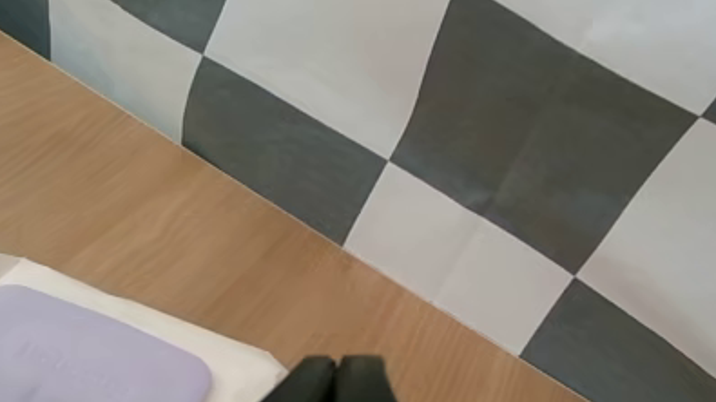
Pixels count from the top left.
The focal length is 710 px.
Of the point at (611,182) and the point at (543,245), the point at (611,182) is higher.
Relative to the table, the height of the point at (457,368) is 0.0 cm.
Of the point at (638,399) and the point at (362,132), the point at (638,399) is lower.
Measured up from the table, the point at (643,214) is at 15.7 cm.
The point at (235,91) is 6.4 cm above the table.
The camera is 37.2 cm above the table.
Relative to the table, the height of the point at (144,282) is 0.0 cm.
